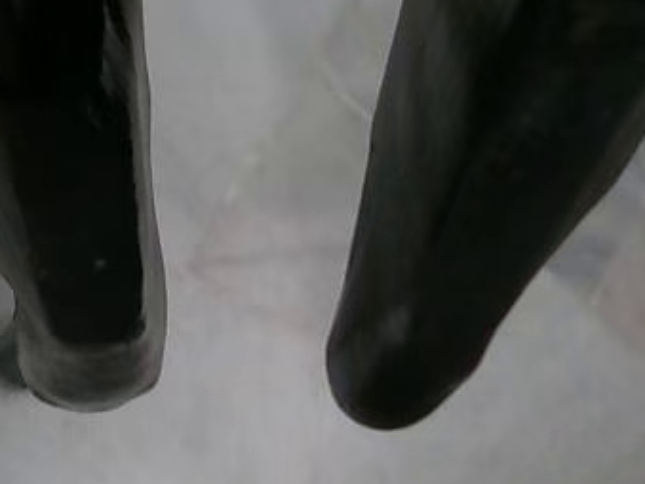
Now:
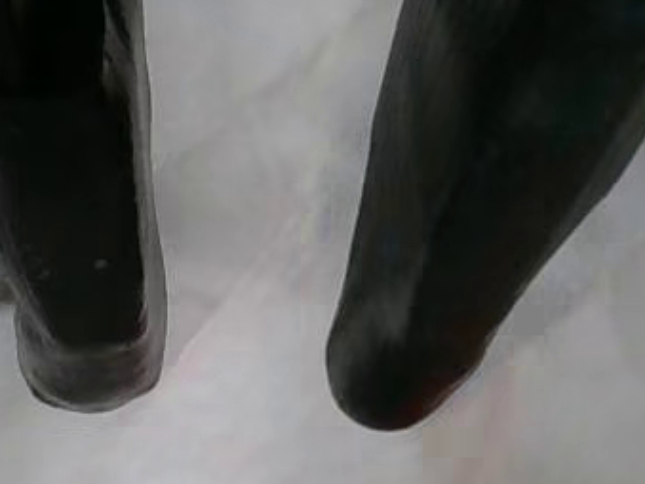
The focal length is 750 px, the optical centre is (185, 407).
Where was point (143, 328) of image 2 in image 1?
on the gripper
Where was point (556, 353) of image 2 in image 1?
out of view
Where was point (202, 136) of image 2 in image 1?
[289, 105]
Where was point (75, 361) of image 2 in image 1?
on the gripper
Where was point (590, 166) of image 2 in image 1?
on the gripper
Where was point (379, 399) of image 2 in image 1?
on the gripper
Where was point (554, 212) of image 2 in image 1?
on the gripper
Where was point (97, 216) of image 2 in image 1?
on the gripper
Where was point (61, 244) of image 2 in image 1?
on the gripper
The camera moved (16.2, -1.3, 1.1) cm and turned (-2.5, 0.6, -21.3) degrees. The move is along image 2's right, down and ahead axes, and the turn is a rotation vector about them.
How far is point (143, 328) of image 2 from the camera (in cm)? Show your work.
Match in image 1: it moves with the camera, so can't triangulate
Estimated depth ≈ 8.1 cm
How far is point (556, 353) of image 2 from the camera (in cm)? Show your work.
Match in image 1: out of view, so can't triangulate
Estimated depth ≈ 65.3 cm
